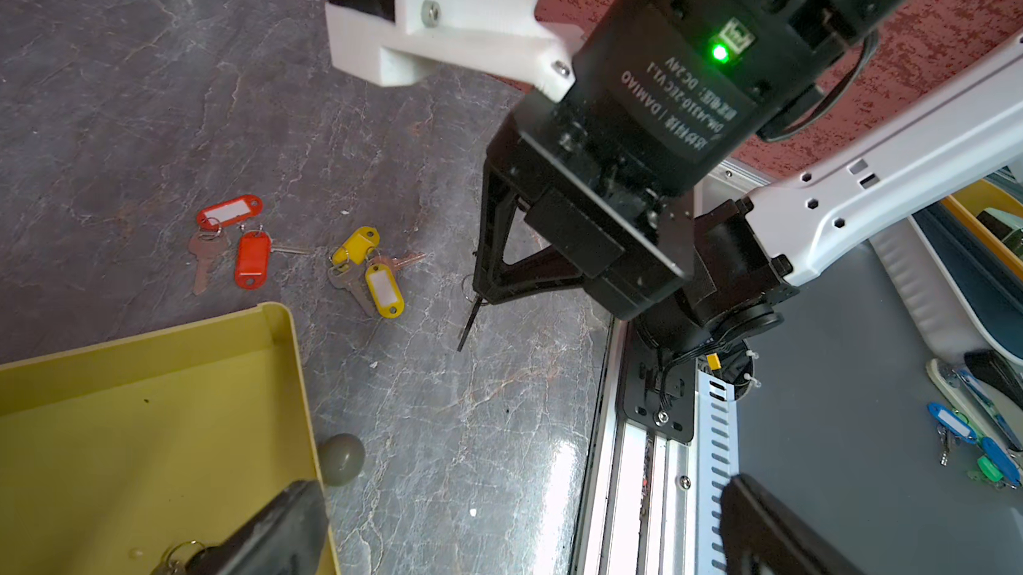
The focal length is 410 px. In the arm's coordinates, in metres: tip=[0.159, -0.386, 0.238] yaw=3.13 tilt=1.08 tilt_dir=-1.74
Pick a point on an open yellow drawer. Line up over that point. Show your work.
Open yellow drawer: pixel (94, 439)
Where the gripper would land: (423, 539)
Gap right in the image ≈ -0.203 m
Gap up in the image ≈ 0.046 m
Image right, in the arm's axes = (cos(yaw), sin(yaw)) = (cos(3.13), sin(3.13)) = (-1.000, 0.012)
Image up, in the arm's axes = (-sin(yaw), cos(yaw)) = (-0.012, -1.000)
Move = gap right · image right + gap up · image up = -0.203 · (-1.000, 0.012) + 0.046 · (-0.012, -1.000) = (0.202, -0.048) m
Target = tip + move = (0.159, -0.386) + (0.202, -0.048) = (0.361, -0.434) m
Length of the move = √(0.202² + (-0.048)²) = 0.208 m
Lined up already (within 0.02 m)? 0.208 ≥ 0.02, so no
